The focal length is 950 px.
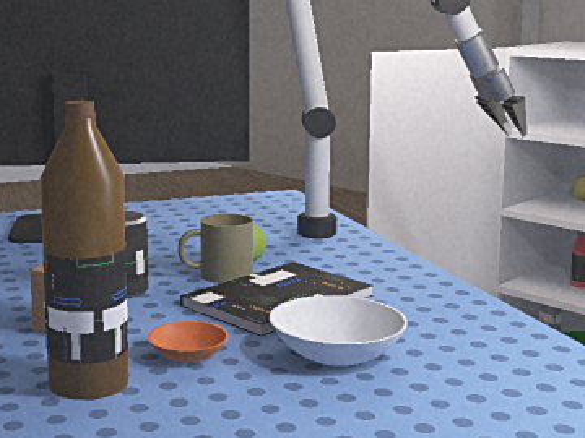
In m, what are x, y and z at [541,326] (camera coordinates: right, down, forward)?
(0.311, 0.134, 1.243)

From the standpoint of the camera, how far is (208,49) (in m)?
1.61

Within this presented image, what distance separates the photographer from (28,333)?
1173 millimetres

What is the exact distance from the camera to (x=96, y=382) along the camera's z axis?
99.5 centimetres

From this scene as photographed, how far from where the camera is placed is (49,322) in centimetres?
99.1

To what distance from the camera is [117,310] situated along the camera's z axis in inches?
39.18

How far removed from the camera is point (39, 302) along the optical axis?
3.825 feet

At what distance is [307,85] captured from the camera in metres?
1.56

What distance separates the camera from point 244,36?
1.61 metres

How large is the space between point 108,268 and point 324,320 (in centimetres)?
32.5

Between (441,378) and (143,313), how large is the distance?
400 millimetres

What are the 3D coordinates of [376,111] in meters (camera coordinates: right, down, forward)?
(0.195, -0.254, 2.239)

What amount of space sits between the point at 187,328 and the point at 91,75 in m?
0.61

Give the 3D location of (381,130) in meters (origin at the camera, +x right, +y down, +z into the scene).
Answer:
(0.207, -0.210, 2.256)

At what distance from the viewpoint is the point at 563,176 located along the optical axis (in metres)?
2.64
